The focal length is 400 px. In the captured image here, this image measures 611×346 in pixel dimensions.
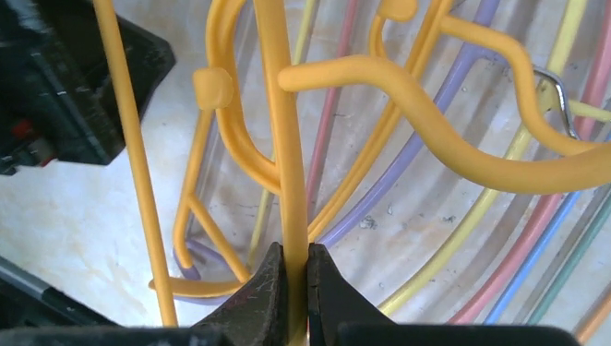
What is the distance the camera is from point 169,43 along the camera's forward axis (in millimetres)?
210

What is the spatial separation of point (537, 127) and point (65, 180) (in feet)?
0.933

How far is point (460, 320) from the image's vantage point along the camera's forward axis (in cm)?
21.8

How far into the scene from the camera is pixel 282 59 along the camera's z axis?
0.105 m

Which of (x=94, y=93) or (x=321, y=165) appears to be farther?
(x=321, y=165)

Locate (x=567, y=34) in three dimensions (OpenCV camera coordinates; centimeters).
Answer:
(9.8, -5.2, 14.9)

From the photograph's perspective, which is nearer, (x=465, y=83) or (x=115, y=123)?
(x=115, y=123)

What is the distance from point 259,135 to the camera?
0.745ft

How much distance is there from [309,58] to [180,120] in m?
0.087

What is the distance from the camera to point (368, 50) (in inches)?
7.73

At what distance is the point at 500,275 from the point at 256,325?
6.92 inches

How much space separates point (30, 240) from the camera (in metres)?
0.301

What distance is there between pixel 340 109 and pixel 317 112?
0.012 metres

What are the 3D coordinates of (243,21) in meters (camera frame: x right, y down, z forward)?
(-0.033, -0.079, 0.215)

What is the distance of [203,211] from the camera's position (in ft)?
0.769

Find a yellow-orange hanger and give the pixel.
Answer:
(278, 109)

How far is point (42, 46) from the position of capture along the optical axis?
132mm

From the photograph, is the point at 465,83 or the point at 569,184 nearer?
the point at 569,184
